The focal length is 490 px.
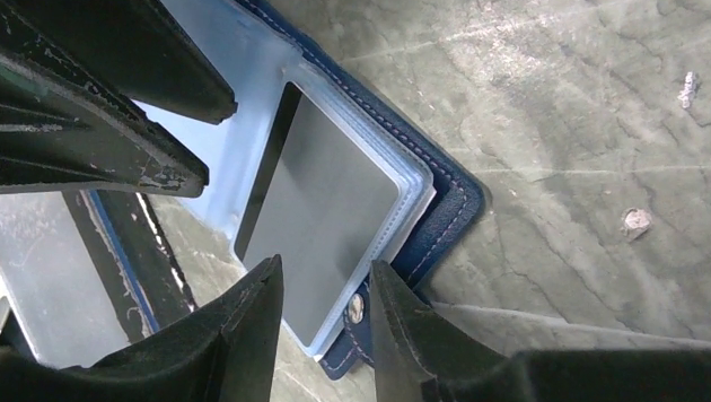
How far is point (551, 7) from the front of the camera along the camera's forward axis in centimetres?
10.9

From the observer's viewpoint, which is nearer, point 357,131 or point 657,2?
point 657,2

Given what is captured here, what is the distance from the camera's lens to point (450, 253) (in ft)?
0.477

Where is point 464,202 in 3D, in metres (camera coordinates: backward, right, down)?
(-0.133, 0.029, 0.000)

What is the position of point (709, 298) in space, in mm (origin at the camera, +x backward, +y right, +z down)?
(-105, 75, 21)

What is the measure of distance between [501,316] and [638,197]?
0.167ft

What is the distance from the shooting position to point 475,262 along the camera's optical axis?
0.141m

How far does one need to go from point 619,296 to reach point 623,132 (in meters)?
0.039

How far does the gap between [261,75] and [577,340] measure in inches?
4.92

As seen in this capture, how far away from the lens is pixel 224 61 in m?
0.173

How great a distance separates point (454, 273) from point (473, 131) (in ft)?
0.143

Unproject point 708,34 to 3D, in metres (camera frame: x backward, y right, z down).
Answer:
(-0.092, 0.066, -0.031)

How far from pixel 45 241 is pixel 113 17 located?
0.371 metres

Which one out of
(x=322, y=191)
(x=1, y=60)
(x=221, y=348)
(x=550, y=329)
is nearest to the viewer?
(x=221, y=348)

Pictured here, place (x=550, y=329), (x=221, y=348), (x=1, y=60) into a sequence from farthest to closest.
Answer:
(x=550, y=329), (x=1, y=60), (x=221, y=348)

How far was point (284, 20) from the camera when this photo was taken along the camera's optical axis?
0.162 meters

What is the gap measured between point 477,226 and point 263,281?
0.061 m

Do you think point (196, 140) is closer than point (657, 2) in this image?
No

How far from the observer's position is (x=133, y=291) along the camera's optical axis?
1.038 ft

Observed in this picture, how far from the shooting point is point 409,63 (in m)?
0.137

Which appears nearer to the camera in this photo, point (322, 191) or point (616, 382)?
point (616, 382)

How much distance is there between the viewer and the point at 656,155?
0.104m

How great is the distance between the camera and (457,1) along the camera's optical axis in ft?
0.402
